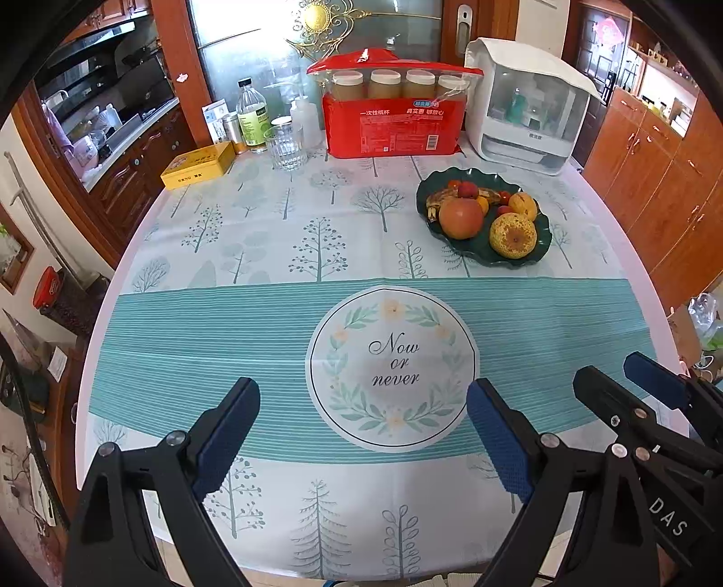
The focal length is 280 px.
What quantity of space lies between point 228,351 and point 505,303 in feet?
1.204

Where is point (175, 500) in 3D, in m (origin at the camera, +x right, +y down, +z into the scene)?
(-0.046, 0.049, 0.045)

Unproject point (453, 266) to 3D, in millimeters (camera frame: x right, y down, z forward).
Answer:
(131, -55, 371)

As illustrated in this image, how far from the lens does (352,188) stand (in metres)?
0.467

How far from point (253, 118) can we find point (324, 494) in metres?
0.694

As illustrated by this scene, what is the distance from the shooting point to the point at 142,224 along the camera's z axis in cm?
47.4

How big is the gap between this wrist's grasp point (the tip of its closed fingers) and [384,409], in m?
0.170

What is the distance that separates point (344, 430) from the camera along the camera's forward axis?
27.0 centimetres

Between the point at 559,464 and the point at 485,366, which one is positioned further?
the point at 485,366

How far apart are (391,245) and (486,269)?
14.3 centimetres

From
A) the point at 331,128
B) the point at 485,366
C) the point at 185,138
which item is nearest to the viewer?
the point at 485,366

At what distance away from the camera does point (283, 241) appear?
407 mm

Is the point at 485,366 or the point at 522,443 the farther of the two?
the point at 485,366

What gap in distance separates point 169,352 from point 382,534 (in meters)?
0.349

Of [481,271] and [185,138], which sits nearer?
[481,271]

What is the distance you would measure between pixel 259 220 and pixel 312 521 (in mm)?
444

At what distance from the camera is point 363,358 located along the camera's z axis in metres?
0.310

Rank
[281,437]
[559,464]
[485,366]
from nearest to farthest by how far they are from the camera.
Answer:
[559,464]
[281,437]
[485,366]

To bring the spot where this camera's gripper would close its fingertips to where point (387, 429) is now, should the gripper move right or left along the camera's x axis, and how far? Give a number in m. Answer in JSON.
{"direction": "right", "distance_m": 0.029}

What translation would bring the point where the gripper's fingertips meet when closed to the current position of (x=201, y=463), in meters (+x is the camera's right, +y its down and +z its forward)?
(-0.046, 0.012, -0.068)

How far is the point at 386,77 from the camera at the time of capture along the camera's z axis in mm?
364

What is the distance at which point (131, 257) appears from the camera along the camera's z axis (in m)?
0.422

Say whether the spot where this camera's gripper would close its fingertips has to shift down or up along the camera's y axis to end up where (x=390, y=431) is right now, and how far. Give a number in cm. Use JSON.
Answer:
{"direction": "down", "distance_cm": 9.6}

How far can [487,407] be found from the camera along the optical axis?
0.092 metres

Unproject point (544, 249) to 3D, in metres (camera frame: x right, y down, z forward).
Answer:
(0.282, -0.085, 0.351)

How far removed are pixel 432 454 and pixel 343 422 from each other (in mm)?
100

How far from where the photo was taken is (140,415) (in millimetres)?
270
